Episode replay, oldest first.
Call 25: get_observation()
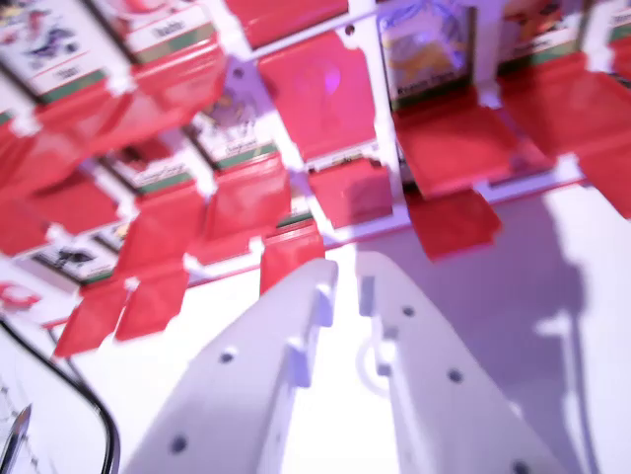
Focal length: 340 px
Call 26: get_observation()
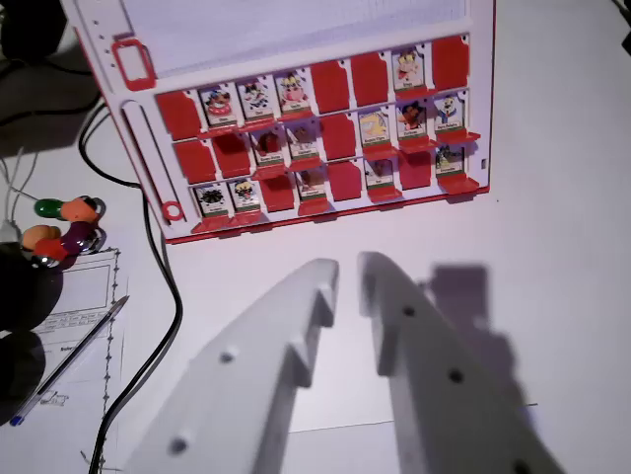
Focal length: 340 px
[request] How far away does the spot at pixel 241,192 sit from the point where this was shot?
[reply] About 31.3 cm from the camera.
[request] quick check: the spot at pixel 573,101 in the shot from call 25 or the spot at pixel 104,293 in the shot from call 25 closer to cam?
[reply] That's the spot at pixel 573,101 in the shot from call 25.
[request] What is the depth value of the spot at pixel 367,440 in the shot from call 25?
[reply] The camera is 17.6 cm from the spot at pixel 367,440 in the shot from call 25.
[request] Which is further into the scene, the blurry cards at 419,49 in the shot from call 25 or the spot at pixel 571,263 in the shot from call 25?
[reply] My answer is the spot at pixel 571,263 in the shot from call 25.
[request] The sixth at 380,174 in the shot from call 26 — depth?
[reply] About 30.6 cm.
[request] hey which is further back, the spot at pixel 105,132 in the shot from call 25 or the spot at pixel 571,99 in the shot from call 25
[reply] The spot at pixel 571,99 in the shot from call 25, it's more distant.
